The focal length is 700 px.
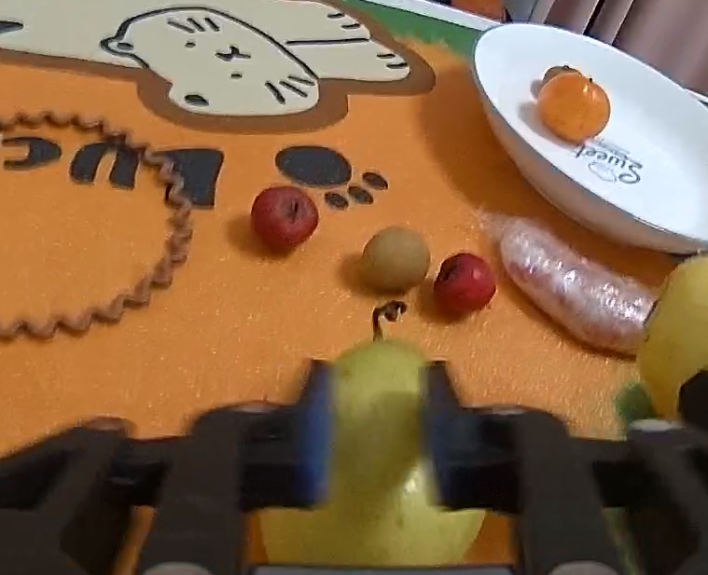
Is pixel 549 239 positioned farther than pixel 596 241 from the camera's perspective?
No

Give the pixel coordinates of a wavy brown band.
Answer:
[14,244]

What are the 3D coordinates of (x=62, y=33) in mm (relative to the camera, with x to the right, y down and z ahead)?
(-164, -137, 343)

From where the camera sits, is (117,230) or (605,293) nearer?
(117,230)

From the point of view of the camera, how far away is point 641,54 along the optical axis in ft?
5.48

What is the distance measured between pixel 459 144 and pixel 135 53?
186 mm

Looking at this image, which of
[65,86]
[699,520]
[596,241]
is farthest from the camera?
[596,241]

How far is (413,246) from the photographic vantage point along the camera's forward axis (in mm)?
277

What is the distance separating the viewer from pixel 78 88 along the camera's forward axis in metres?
0.32

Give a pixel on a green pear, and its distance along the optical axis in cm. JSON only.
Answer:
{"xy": [375, 469], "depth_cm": 13.0}

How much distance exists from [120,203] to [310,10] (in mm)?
230

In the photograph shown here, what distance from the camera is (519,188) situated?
1.189 ft

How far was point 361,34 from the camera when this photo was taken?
431mm

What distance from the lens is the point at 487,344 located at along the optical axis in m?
0.28

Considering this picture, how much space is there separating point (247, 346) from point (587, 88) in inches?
10.22

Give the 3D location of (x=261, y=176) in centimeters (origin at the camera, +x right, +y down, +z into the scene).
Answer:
(-4.2, -5.0, 31.1)

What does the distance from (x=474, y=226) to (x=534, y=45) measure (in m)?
0.17

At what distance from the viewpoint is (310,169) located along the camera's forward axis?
1.061 feet

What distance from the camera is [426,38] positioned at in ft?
1.50
